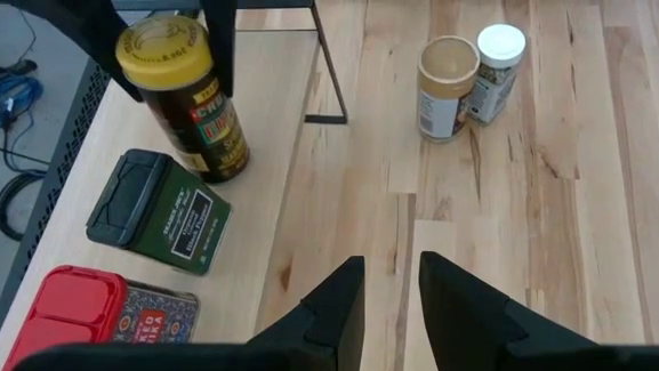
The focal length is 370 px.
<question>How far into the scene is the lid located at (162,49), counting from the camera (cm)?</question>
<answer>The depth is 19 centimetres.</answer>
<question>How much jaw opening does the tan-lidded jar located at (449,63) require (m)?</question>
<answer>Just about 0.05 metres.</answer>
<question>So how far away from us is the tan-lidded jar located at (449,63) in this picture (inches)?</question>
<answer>The depth is 14 inches.</answer>
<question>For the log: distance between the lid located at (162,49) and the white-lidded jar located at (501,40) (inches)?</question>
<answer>Just about 12 inches.</answer>
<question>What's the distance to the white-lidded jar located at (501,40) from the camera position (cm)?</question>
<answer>Around 36 centimetres.</answer>
